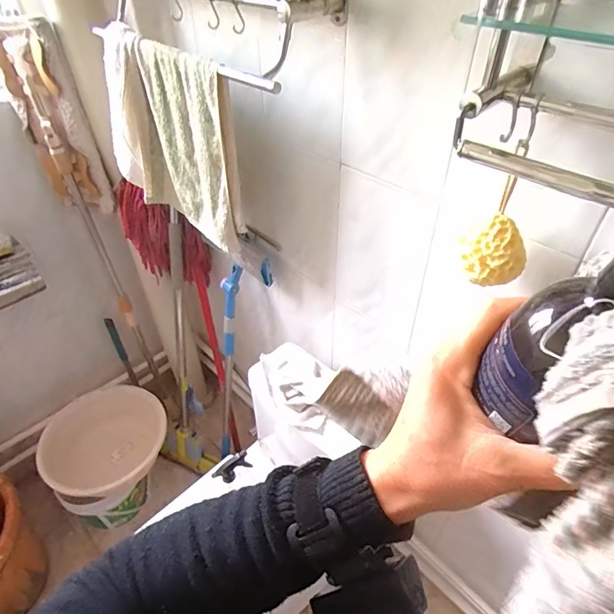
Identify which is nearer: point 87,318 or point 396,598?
point 396,598

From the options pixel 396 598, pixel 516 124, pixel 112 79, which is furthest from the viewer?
pixel 112 79

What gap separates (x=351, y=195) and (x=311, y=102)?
166mm

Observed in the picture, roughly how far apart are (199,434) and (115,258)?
69.0cm

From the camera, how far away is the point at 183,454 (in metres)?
1.559

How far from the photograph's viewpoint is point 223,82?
66.6cm

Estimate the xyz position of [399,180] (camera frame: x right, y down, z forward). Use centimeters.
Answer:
(14.5, -19.8, 66.9)

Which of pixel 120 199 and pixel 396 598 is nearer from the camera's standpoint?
pixel 396 598

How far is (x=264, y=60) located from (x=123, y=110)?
12.25 inches

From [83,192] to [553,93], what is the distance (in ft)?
3.592

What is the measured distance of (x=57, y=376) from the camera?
151.4 cm

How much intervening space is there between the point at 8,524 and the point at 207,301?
79.6 centimetres

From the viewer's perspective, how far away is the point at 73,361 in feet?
5.011

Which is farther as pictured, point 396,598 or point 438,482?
point 396,598

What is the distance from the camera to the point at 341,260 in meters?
0.876

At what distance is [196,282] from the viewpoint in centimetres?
133.5

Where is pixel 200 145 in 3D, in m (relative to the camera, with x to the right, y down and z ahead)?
(-0.196, -0.297, 0.786)

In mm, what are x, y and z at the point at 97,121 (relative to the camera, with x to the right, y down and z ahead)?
(-512, -453, 1041)

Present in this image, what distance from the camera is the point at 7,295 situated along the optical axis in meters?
1.161

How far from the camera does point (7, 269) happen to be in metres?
1.127

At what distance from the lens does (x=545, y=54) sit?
450 mm

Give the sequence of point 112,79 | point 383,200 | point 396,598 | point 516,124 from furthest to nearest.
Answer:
point 112,79 > point 383,200 > point 516,124 > point 396,598

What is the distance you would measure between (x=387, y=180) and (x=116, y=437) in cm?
131.0
